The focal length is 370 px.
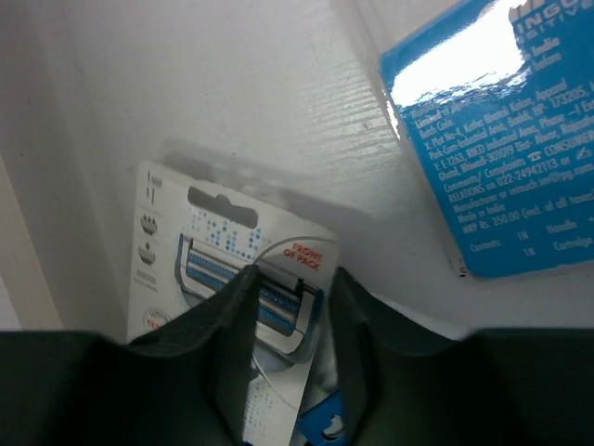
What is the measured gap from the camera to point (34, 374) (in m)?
0.032

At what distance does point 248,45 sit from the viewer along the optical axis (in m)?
0.135

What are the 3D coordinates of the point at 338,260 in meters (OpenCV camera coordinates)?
(0.017, 0.015, 0.141)

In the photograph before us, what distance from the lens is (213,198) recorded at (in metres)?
0.146

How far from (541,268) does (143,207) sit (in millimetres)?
147

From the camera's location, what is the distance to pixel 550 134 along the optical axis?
0.079 meters

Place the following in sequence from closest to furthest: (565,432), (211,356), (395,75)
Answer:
1. (565,432)
2. (211,356)
3. (395,75)

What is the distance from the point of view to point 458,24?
0.082 meters

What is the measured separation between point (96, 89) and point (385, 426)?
0.619 ft

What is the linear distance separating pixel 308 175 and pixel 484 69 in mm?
70

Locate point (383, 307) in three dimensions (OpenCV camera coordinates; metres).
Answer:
(0.023, 0.022, 0.096)

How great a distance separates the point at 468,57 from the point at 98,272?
0.720 feet

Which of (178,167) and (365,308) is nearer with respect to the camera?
(365,308)

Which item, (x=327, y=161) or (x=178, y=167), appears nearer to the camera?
(x=327, y=161)

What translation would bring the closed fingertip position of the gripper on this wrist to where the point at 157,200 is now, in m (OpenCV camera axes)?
(-0.056, -0.028, 0.007)

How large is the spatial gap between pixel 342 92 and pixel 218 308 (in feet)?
0.266

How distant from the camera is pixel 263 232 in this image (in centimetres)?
14.1

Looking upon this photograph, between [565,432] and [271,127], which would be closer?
[565,432]

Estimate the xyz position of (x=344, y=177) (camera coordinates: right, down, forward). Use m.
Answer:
(0.018, -0.016, 0.133)

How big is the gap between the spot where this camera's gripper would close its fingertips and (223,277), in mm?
27

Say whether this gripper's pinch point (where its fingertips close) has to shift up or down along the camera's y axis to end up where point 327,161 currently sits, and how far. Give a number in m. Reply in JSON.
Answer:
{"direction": "up", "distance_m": 0.041}

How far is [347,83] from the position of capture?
0.123 m

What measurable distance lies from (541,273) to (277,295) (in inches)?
3.56

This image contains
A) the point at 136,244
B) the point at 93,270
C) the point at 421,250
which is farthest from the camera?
the point at 93,270

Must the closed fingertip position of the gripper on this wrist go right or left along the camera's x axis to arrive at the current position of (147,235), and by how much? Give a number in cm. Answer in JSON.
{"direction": "left", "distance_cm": 6.3}

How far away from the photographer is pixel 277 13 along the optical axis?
127 mm

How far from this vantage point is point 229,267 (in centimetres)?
14.9
